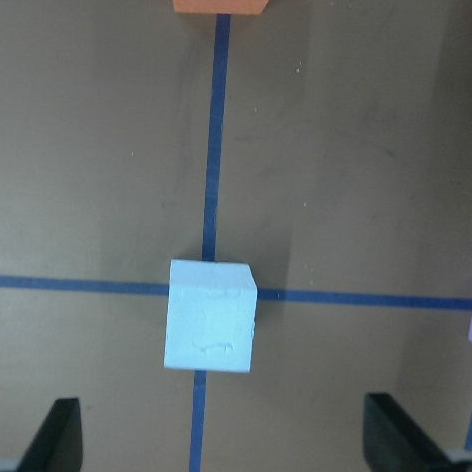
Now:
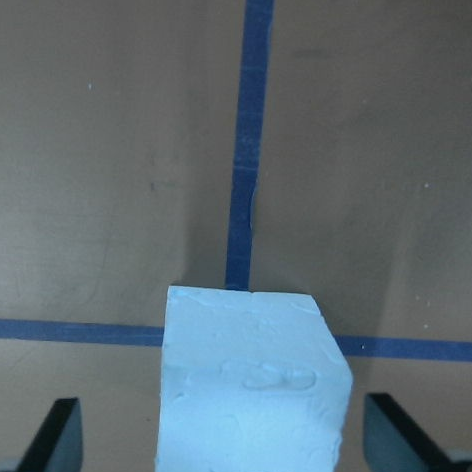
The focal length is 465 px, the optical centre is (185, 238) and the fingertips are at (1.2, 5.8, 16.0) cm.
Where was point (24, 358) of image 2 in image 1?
[89, 302]
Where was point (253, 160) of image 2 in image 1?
[215, 191]
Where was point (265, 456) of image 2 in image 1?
[219, 333]
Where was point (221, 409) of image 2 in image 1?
[197, 307]
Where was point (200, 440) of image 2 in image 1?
[187, 325]
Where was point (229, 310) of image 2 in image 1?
[203, 269]
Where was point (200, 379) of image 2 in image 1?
[187, 293]
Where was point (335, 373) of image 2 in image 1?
[250, 291]
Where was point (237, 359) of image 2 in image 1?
[204, 286]
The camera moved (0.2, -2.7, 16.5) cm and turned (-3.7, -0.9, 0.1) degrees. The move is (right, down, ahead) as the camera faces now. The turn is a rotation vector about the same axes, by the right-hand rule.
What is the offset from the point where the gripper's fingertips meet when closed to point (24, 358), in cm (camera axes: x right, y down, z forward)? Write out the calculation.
Match in image 1: (89, 302)
Lens distortion: small
Without the rotation = (89, 302) rotated by (3.7, 0.9, -0.1) degrees = (97, 272)
Shift in y = 272 − 358 = -86 px
Pixels from centre = 272 − 238 = 34 px
Depth = (focal length × move down − pixels from centre × move ahead) ÷ shift = (465 × (-2.7) − 34 × 16.5) ÷ (-86) = (-1255.5 − 561) ÷ (-86) = -1816.5 ÷ (-86) = 21.1 cm
Right of the camera = (x − centre x) × depth ÷ focal length = (24 − 185) × 21.1 ÷ 465 = -7.3 cm
Down from the camera = (y − centre y) × depth ÷ focal length = (358 − 238) × 21.1 ÷ 465 = 5.4 cm
Offset = (right, down, depth) − fingertips = (-7.3, 5.4, 21.1) − (1.2, 5.8, 16.0) = (-8.5, -0.4, 5.1) cm
If I closed now, would that point be between the fingertips? no
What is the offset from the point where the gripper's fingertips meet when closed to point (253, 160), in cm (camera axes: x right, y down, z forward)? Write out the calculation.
Match in image 1: (215, 191)
Lens distortion: small
Without the rotation = (215, 191) rotated by (3.7, 0.9, -0.1) degrees = (223, 160)
Shift in x = 223 − 253 = -30 px
Pixels from centre = 223 − 185 = 38 px
Depth = (focal length × move right − pixels from centre × move ahead) ÷ shift = (465 × 0.2 − 38 × 16.5) ÷ (-30) = (93 − 627) ÷ (-30) = -534 ÷ (-30) = 17.8 cm
Right of the camera = (x − centre x) × depth ÷ focal length = (253 − 185) × 17.8 ÷ 465 = 2.6 cm
Down from the camera = (y − centre y) × depth ÷ focal length = (160 − 238) × 17.8 ÷ 465 = -3.0 cm
Offset = (right, down, depth) − fingertips = (2.6, -3.0, 17.8) − (1.2, 5.8, 16.0) = (1.4, -8.8, 1.8) cm
If I closed now, would that point be between the fingertips? no
